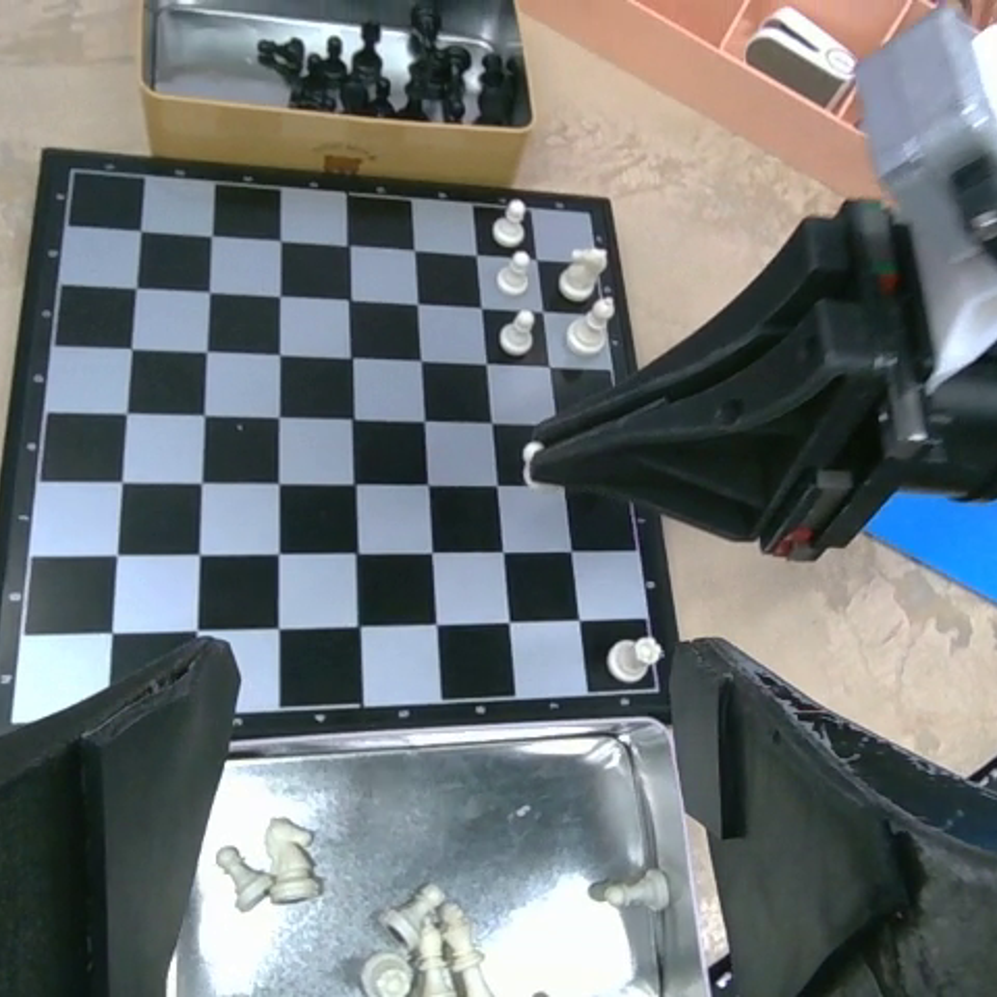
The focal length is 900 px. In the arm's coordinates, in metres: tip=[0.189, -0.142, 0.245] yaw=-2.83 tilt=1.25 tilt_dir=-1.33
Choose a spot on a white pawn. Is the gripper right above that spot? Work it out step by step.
White pawn: pixel (250, 881)
Where the gripper would land: (362, 797)
Offset right in the image ≈ -0.040 m
Offset up in the image ≈ -0.031 m
Image right, in the arm's axes = (cos(yaw), sin(yaw)) = (cos(-2.83), sin(-2.83)) = (-0.952, -0.307)
Image up, in the arm's axes = (-sin(yaw), cos(yaw)) = (0.307, -0.952)
Move = offset right · image right + offset up · image up = -0.040 · (-0.952, -0.307) + (-0.031) · (0.307, -0.952) = (0.029, 0.042) m
Goal = tip + move = (0.189, -0.142) + (0.029, 0.042) = (0.218, -0.100) m
Length of the move = √(0.029² + 0.042²) = 0.051 m
Lined up (within 0.02 m)? 0.051 ≥ 0.02, so no
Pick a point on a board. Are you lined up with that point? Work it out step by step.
Board: pixel (275, 406)
Where the gripper would land: (362, 797)
Offset right in the image ≈ -0.051 m
Offset up in the image ≈ 0.162 m
Image right, in the arm's axes = (cos(yaw), sin(yaw)) = (cos(-2.83), sin(-2.83)) = (-0.952, -0.307)
Image up, in the arm's axes = (-sin(yaw), cos(yaw)) = (0.307, -0.952)
Move = offset right · image right + offset up · image up = -0.051 · (-0.952, -0.307) + 0.162 · (0.307, -0.952) = (0.098, -0.139) m
Goal = tip + move = (0.189, -0.142) + (0.098, -0.139) = (0.287, -0.281) m
Length of the move = √(0.098² + (-0.139)²) = 0.170 m
Lined up (within 0.02 m)? 0.170 ≥ 0.02, so no
